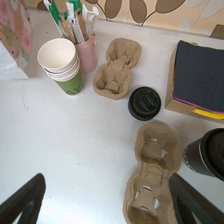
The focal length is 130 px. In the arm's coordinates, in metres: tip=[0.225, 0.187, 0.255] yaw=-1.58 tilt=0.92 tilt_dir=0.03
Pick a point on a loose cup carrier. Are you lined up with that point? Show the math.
Loose cup carrier: pixel (154, 155)
Spot straight below the gripper: (110, 176)
Offset right in the picture ≈ 0.117 m
Offset up in the picture ≈ 0.045 m
Picture right, in the arm's axes = (cos(yaw), sin(yaw)) = (cos(-1.58), sin(-1.58)) = (-0.009, -1.000)
Picture up, in the arm's axes = (-sin(yaw), cos(yaw)) = (1.000, -0.009)
Move = offset right * picture right + offset up * picture up = 0.117 * (-0.009, -1.000) + 0.045 * (1.000, -0.009) = (0.044, -0.117) m
Goal = tip + move = (0.225, 0.187) + (0.044, -0.117) = (0.269, 0.070) m
Length of the move = sqrt(0.044^2 + (-0.117)^2) = 0.125 m
Lined up (within 0.02 m)? 0.125 >= 0.02, so no
